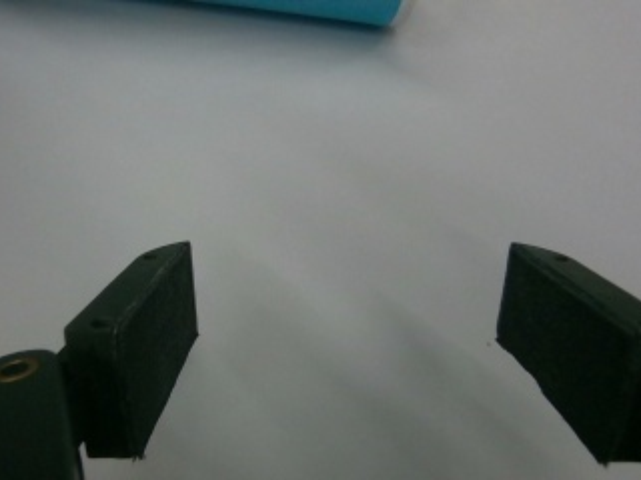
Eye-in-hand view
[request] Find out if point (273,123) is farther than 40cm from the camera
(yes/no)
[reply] No
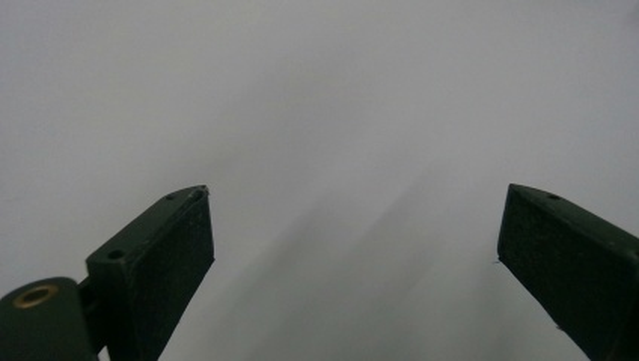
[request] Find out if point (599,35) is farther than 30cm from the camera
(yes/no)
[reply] No
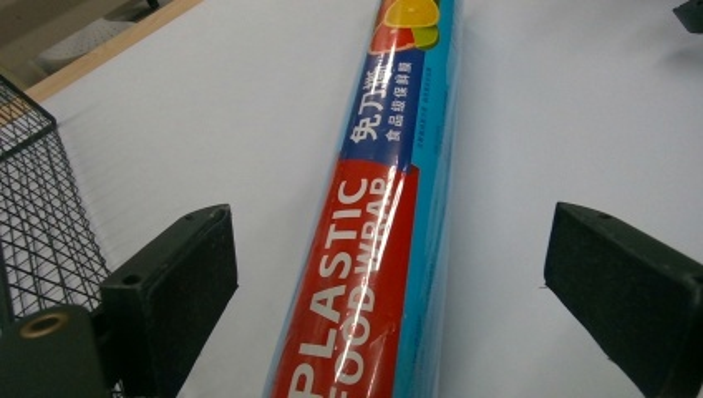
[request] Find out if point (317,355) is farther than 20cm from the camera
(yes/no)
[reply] No
